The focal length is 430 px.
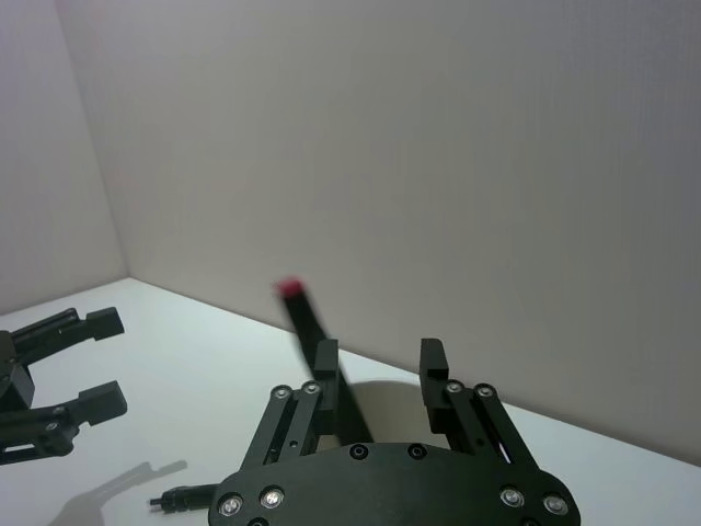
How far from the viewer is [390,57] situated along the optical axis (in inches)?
13.72

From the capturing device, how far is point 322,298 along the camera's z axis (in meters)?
0.496

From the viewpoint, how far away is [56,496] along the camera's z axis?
1.043 feet

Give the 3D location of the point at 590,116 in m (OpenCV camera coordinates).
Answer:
(0.150, -0.092, 0.268)

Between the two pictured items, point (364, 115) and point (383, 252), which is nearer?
point (364, 115)

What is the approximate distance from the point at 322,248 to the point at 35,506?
320mm

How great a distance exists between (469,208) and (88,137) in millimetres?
780

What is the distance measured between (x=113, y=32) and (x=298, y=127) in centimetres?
41.9

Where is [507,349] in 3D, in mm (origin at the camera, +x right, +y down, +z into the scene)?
(129, 72, 357)

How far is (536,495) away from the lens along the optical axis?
0.102 metres

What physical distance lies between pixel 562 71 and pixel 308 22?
23.5 centimetres

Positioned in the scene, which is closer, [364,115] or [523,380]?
[523,380]

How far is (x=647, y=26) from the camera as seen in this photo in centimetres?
23.8

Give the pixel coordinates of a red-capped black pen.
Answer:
(310, 334)

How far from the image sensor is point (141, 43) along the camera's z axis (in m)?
0.595

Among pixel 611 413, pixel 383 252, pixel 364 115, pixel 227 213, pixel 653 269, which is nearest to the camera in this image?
pixel 653 269

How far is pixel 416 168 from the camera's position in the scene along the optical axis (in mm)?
363

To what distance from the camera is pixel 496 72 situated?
0.975 ft
